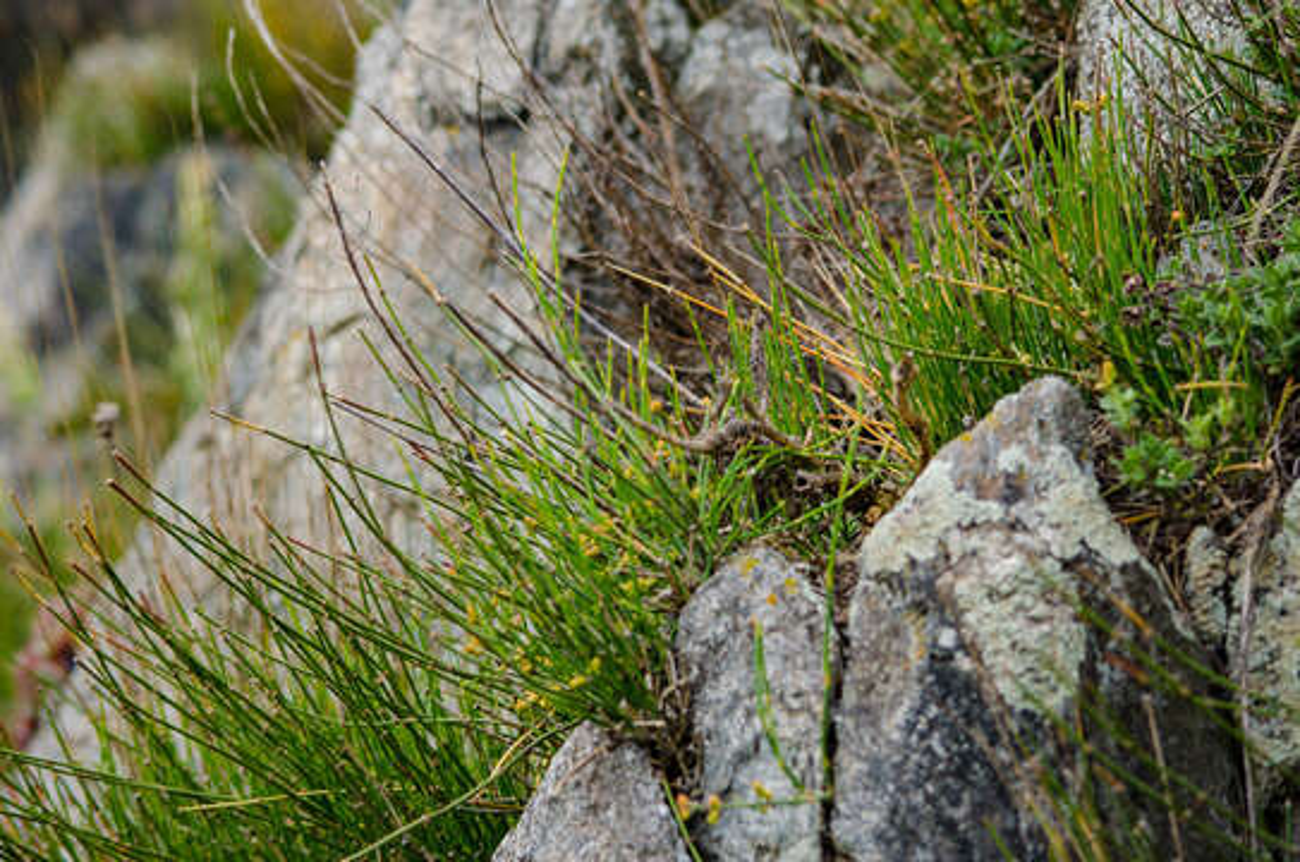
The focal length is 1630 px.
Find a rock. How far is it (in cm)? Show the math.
Location: (1207, 585)
Edge pixels: (1203, 527), (1212, 647)
Apparent span = √((1212 - 1203)² + (647 - 527)²) = 120 px
Physical span ≈ 6.0 cm
Distance = focal length × physical span / apparent span = 1630 × 6.0 / 120 = 81.5 cm
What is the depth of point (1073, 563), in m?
0.779
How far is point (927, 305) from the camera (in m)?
0.920
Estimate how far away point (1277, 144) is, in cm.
90.7
